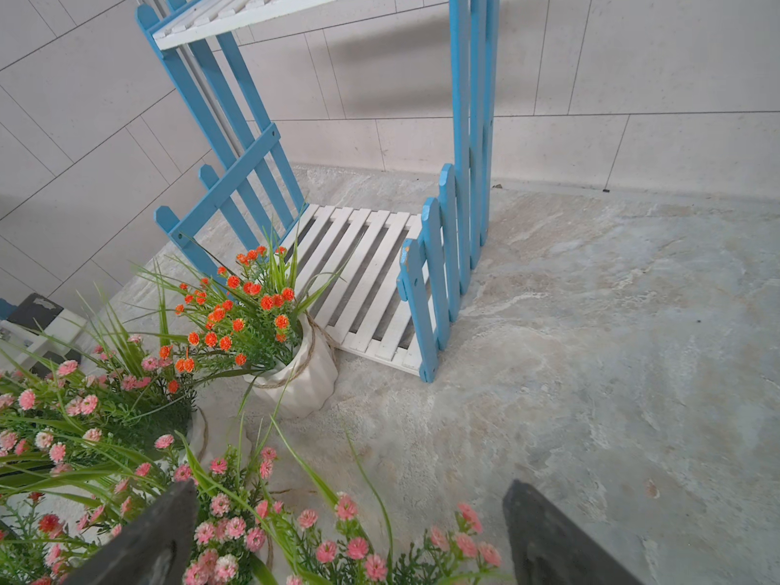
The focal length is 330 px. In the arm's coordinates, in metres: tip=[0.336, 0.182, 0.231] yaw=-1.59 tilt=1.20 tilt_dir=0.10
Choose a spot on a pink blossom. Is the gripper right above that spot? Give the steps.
Pink blossom: at (359, 547)
Going straight down, the gripper lands at: (433, 570)
Gap right in the image: about -0.018 m
Gap up in the image: about -0.003 m
Image right, in the arm's axes = (cos(yaw), sin(yaw)) = (cos(-1.59), sin(-1.59)) = (-0.019, -1.000)
Image up, in the arm's axes = (-sin(yaw), cos(yaw)) = (1.000, -0.019)
Move = gap right * image right + gap up * image up = -0.018 * (-0.019, -1.000) + (-0.003) * (1.000, -0.019) = (-0.003, 0.018) m
Goal = tip + move = (0.336, 0.182) + (-0.003, 0.018) = (0.333, 0.200) m
Length of the move = sqrt((-0.003)^2 + 0.018^2) = 0.018 m
Lined up (within 0.02 m)? 0.018 < 0.02, so yes
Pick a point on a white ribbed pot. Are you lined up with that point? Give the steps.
White ribbed pot: at (303, 380)
Going straight down, the gripper lands at: (433, 570)
Gap right in the image: about -0.098 m
Gap up in the image: about 0.134 m
Image right, in the arm's axes = (cos(yaw), sin(yaw)) = (cos(-1.59), sin(-1.59)) = (-0.019, -1.000)
Image up, in the arm's axes = (-sin(yaw), cos(yaw)) = (1.000, -0.019)
Move = gap right * image right + gap up * image up = -0.098 * (-0.019, -1.000) + 0.134 * (1.000, -0.019) = (0.136, 0.095) m
Goal = tip + move = (0.336, 0.182) + (0.136, 0.095) = (0.472, 0.277) m
Length of the move = sqrt(0.136^2 + 0.095^2) = 0.166 m
Lined up (within 0.02 m)? 0.166 >= 0.02, so no
